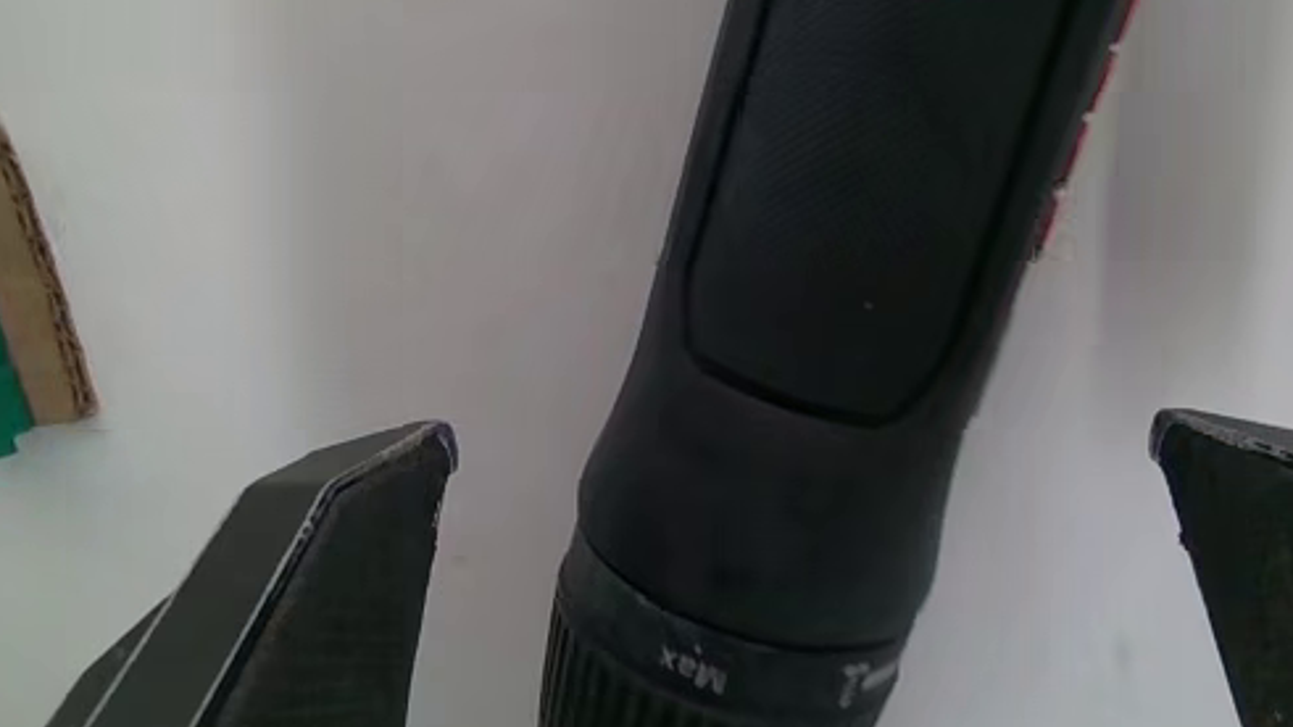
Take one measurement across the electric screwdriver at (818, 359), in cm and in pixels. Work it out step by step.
Physical size ≈ 3.6 cm
Opposite edges: (649, 307), (973, 408)
Size in pixels = sqrt((973 - 649)^2 + (408 - 307)^2) = 339 px
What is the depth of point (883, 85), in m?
0.10
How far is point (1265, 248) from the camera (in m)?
0.13
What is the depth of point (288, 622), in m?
0.07
